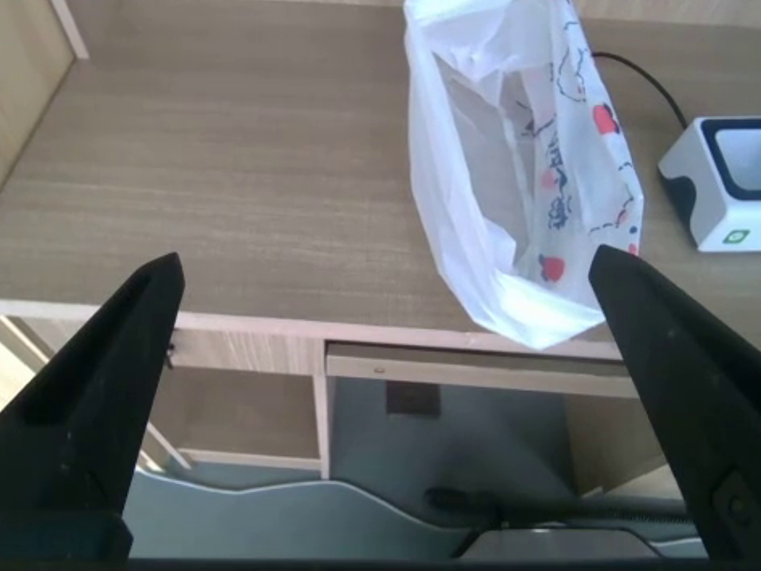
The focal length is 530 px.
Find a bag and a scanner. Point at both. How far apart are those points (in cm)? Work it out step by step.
Bag: pixel (528, 168), depth ≈ 52.4 cm
Scanner: pixel (747, 176), depth ≈ 45.5 cm
Offset across the image ≈ 16.6 cm
Depth offset = 52.4 − 45.5 = 6.9 cm
Total distance = √(offset across the image² + depth offset²) = √(16.6² + 6.9²) = 18.0 cm
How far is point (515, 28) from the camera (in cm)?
53.0
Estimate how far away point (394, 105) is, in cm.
58.0
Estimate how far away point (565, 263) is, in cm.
45.1
